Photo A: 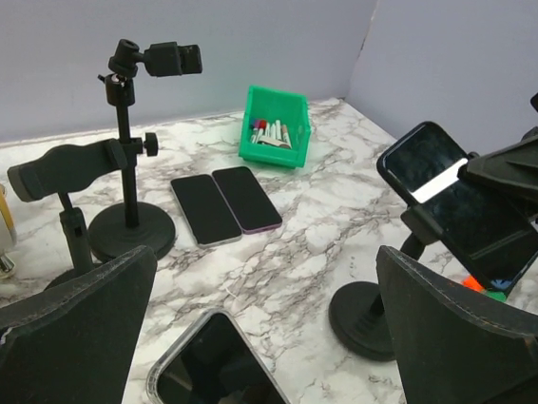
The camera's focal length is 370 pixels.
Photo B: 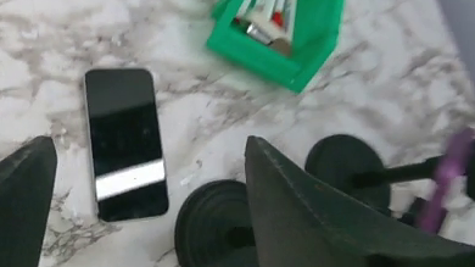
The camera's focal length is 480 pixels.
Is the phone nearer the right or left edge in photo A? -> Right
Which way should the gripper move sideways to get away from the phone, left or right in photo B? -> Right
